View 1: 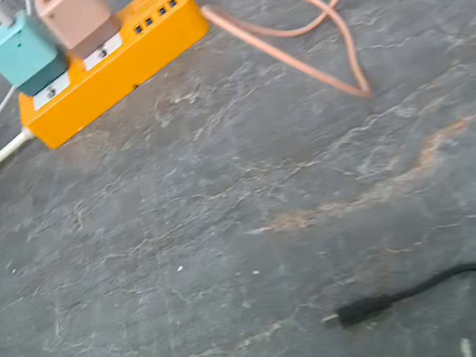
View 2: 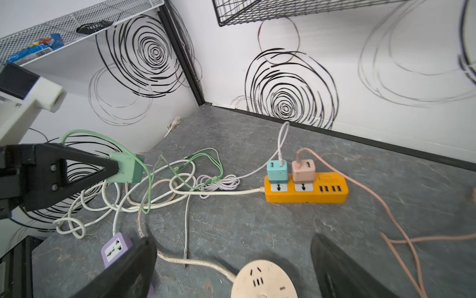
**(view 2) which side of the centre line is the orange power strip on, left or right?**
Right

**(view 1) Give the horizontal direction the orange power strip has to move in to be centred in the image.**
Right

